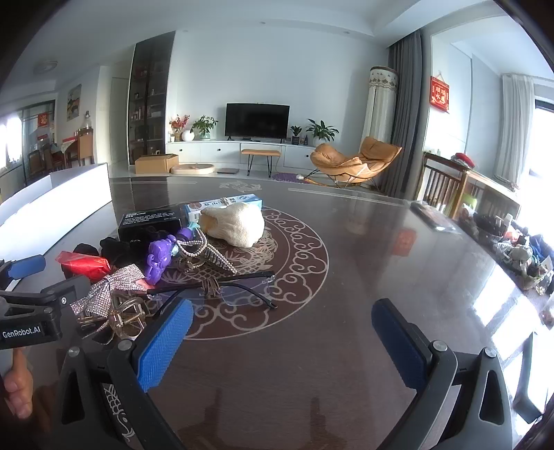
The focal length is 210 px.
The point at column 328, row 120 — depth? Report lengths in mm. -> Close to 2659 millimetres.
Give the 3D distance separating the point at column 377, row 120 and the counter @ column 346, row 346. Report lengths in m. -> ~2.941 metres
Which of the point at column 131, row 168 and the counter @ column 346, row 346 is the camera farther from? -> The farther one is the point at column 131, row 168.
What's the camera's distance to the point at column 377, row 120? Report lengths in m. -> That's 2.306 metres.
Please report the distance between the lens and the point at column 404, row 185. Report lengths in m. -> The depth is 2.330 metres.
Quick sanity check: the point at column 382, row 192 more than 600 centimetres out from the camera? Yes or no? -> No
